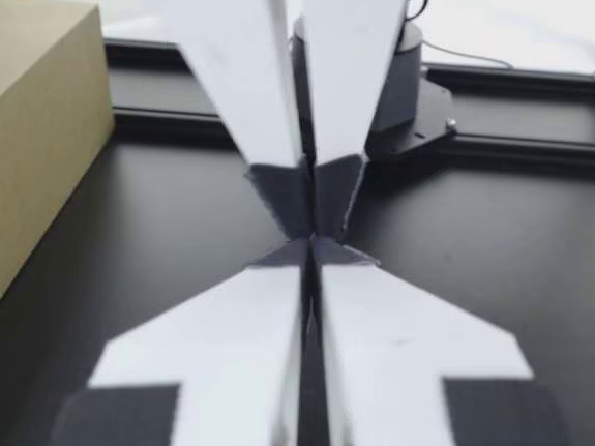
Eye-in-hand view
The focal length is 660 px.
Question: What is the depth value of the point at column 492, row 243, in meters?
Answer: about 0.508 m

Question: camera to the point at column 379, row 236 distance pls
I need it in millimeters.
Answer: about 512 mm

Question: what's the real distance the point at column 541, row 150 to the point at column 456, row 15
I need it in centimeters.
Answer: about 35.1 cm

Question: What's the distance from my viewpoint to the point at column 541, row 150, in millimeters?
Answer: about 605 mm

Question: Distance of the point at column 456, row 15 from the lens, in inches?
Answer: about 34.8 in

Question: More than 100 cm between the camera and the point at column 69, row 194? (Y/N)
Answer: N

